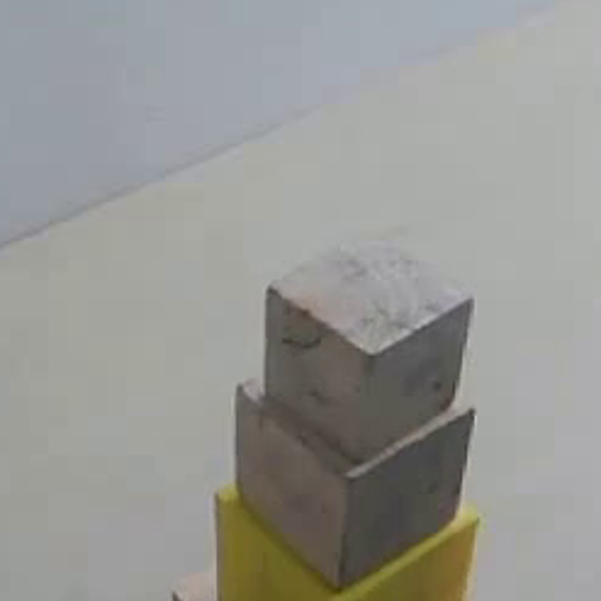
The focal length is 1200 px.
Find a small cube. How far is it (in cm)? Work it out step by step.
Pixel: (368, 332)
Edge pixels: (278, 280), (446, 405)
Size in the image = sqrt((446 - 278)^2 + (405 - 280)^2) = 209 px
Physical size: about 5.8 cm
Distance from the camera = focal length * physical size / size in the image = 1200 * 5.8 / 209 = 33.3 cm
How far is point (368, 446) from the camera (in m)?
0.32
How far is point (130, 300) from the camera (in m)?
0.69
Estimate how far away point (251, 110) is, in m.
0.80
